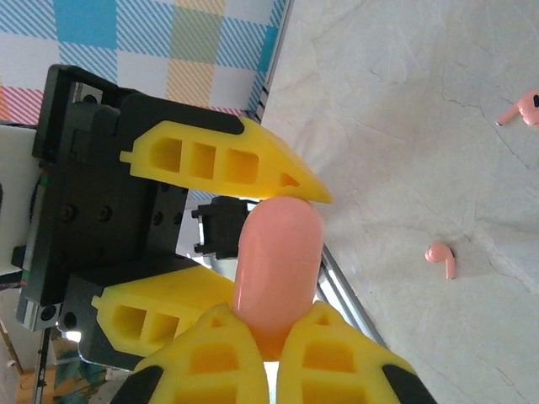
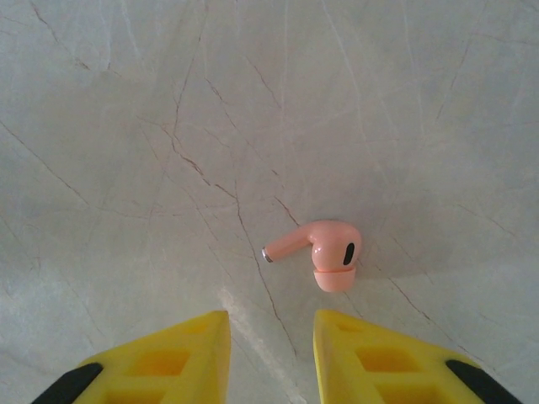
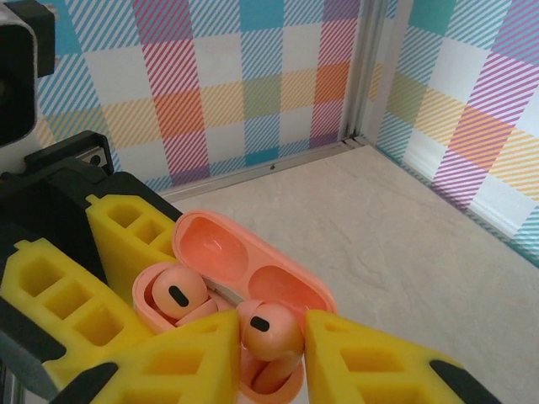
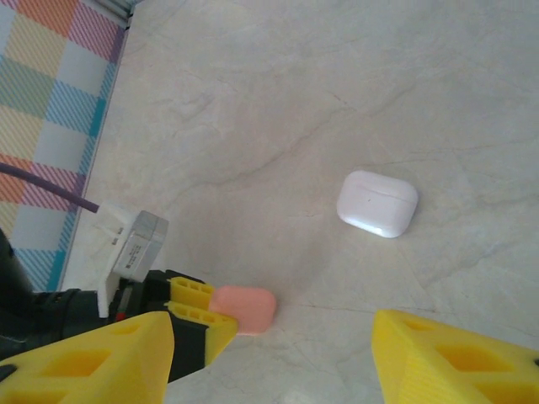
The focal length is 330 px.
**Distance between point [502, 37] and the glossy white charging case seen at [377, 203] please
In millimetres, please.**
Approximately 148 millimeters.

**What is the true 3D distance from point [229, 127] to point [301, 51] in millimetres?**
120 millimeters or so.

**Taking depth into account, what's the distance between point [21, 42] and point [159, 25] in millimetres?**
Somewhere around 274 millimeters.

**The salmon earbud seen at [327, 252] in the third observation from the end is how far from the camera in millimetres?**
Roughly 99 millimeters from the viewpoint.

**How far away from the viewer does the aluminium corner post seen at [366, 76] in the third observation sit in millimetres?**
It's roughly 749 millimeters from the lens.

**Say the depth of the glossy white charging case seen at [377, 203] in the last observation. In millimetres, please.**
248 millimeters.

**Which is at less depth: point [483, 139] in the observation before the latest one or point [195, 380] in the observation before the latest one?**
That's point [195, 380] in the observation before the latest one.

